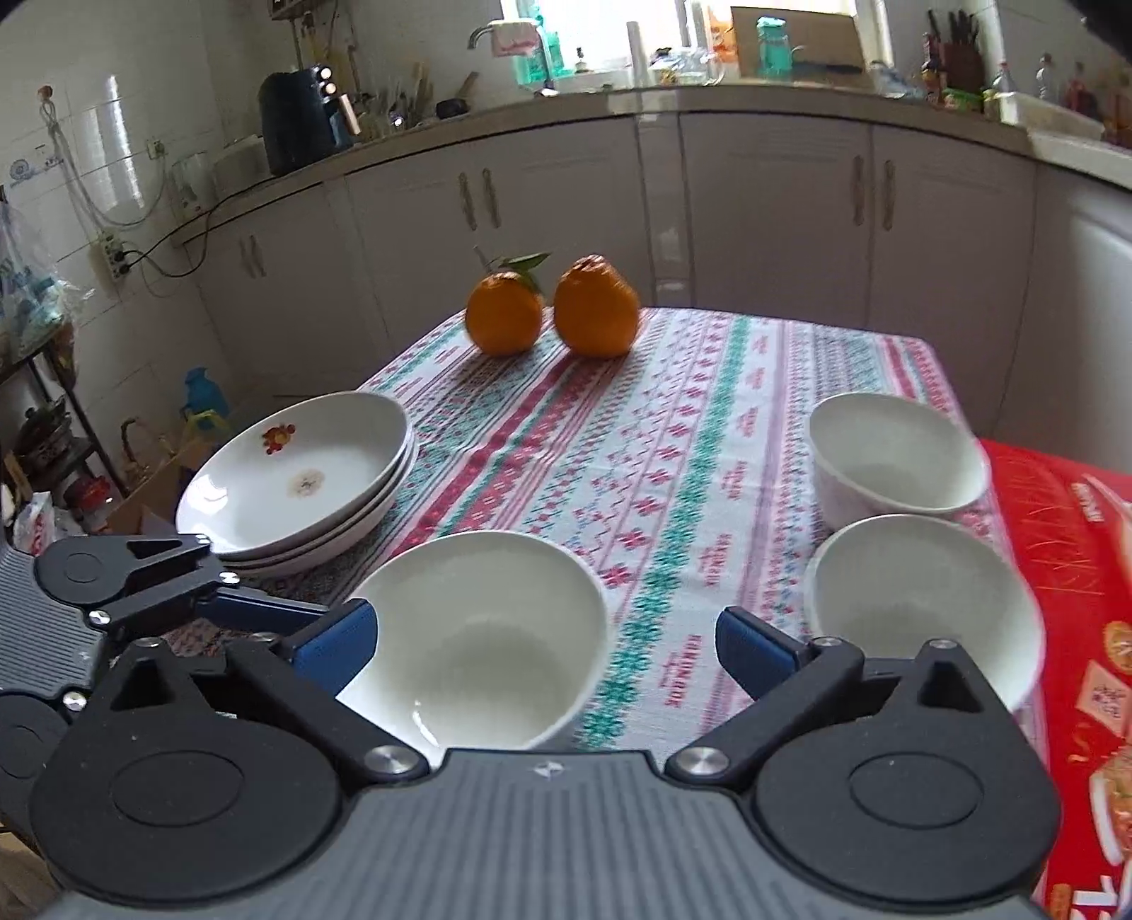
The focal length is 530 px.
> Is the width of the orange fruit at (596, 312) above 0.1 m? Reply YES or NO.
NO
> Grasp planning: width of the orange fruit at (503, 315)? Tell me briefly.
Somewhere near 0.079 m.
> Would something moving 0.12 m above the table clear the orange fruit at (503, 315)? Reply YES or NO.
YES
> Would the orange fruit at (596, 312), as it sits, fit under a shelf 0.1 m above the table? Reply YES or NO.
YES
